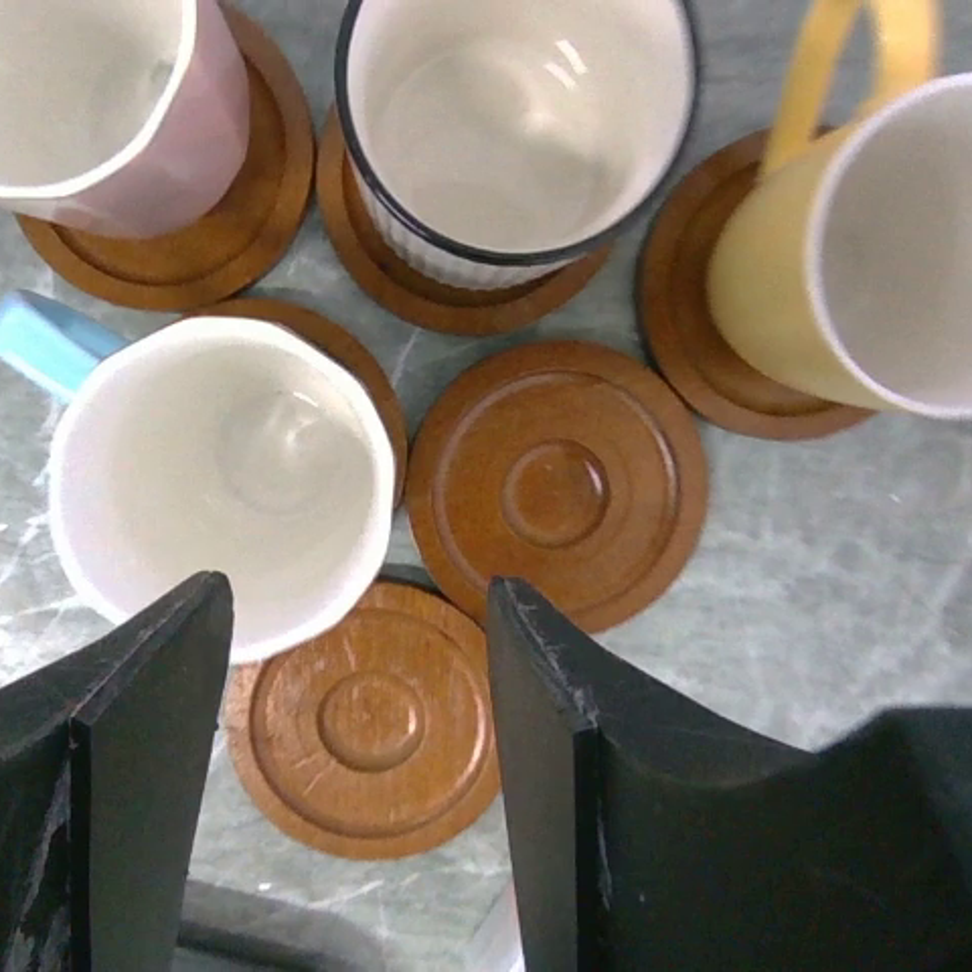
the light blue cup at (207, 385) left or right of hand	left
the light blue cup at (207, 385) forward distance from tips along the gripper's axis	8.4 centimeters
